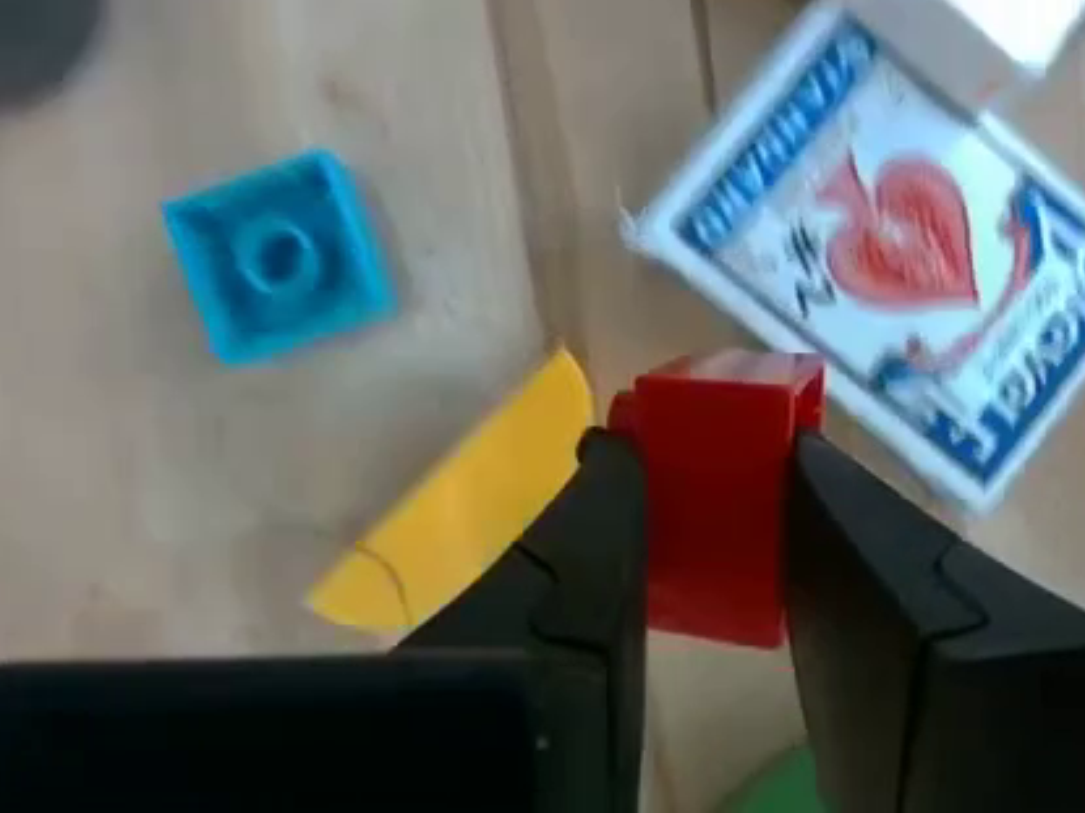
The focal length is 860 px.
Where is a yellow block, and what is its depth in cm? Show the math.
Position in the image: (482, 495)
Endpoints: (352, 626), (587, 391)
Apparent size = sqrt((587 - 352)^2 + (626 - 391)^2) = 332 px
Actual size ≈ 6.5 cm
Distance = focal length * actual size / apparent size = 860 * 6.5 / 332 = 16.8 cm
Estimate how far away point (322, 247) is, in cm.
17.1
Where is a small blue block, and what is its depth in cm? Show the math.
Position in the image: (273, 239)
Endpoints: (192, 290), (369, 226)
Apparent size = sqrt((369 - 192)^2 + (290 - 226)^2) = 188 px
Actual size ≈ 3.7 cm
Distance = focal length * actual size / apparent size = 860 * 3.7 / 188 = 16.9 cm
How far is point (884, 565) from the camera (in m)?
0.07
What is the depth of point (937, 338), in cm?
18.7
